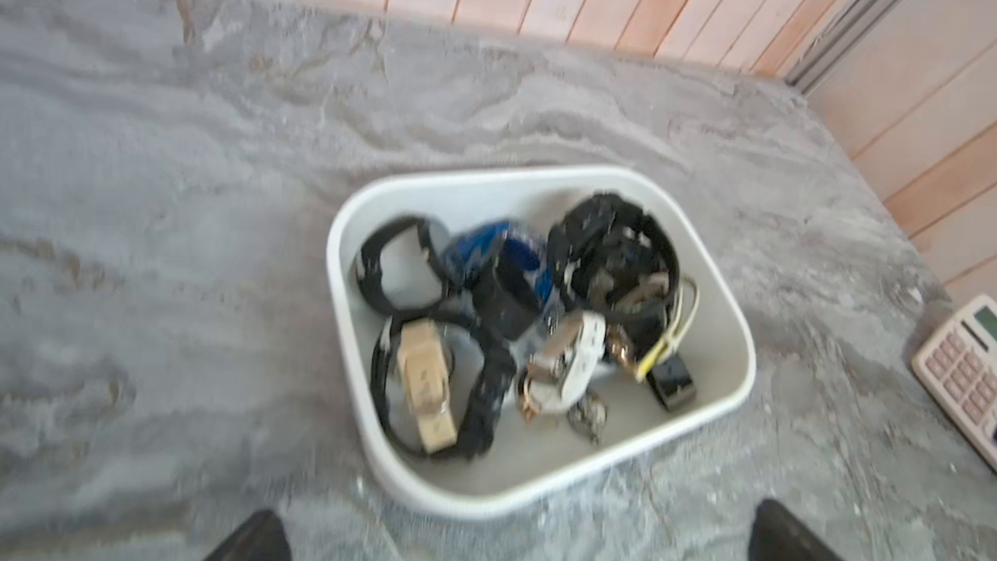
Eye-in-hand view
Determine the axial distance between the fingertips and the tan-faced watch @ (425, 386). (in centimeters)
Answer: 11.1
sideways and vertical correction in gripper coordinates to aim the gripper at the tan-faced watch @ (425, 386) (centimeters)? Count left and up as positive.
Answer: +4.1, -6.9
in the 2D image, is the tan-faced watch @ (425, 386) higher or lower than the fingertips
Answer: higher
